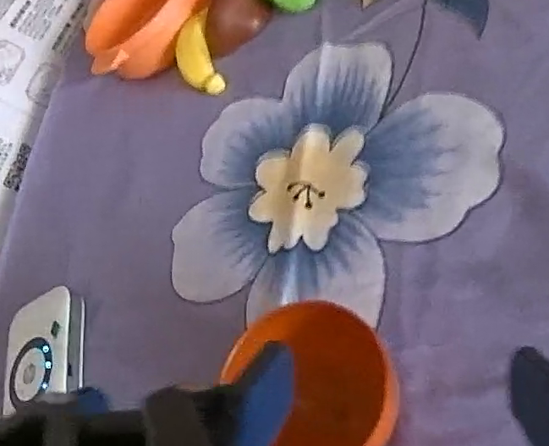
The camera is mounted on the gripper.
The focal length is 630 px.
**Question:** Given the spot at (433,202) and the spot at (176,173), return the one closer to the camera.
a) the spot at (433,202) b) the spot at (176,173)
**Answer:** a

**Question:** Could you estimate how far the spot at (66,278) is from the camera?
a) 367 millimeters b) 707 millimeters
**Answer:** a

**Question:** Tell me the distance from the camera to the spot at (111,84).
a) 200 millimeters b) 439 millimeters
**Answer:** b

**Question:** Which of the two, the spot at (28,264) or the spot at (533,217), is further from the camera?
a) the spot at (28,264) b) the spot at (533,217)
**Answer:** a

**Question:** What's the depth to the spot at (428,229)?
a) 249 millimeters b) 513 millimeters c) 1057 millimeters d) 2175 millimeters
**Answer:** a

